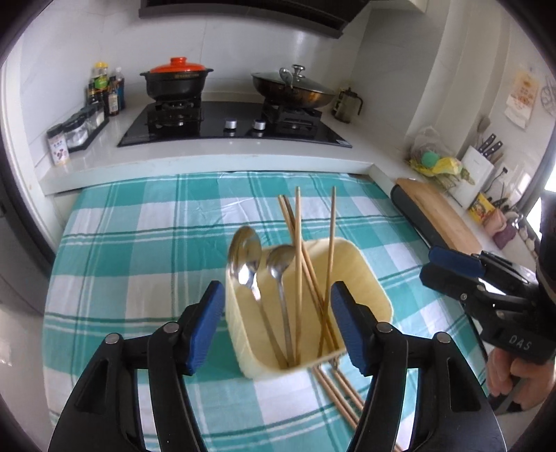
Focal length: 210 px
Straight-line distance, the surface at (342,259) to the surface at (223,140)?
A: 44.3 cm
B: 24.6 cm
A
How do the surface at (387,220) and the surface at (272,378) compare, which is closer to the camera?
A: the surface at (272,378)
B: the surface at (387,220)
A
Depth to the surface at (223,140), please.
A: 103.4 cm
B: 52.7 cm
C: 26.9 cm
D: 13.7 cm
B
What's the depth to the surface at (269,354)?
A: 17.7 cm
B: 24.9 cm
B
Order the surface at (272,88) and the surface at (342,259) by distance to the camera: which is closest?
A: the surface at (272,88)
B: the surface at (342,259)
B
Distance from camera to the surface at (367,101): does it exceed 120 cm?
A: No
B: Yes
A
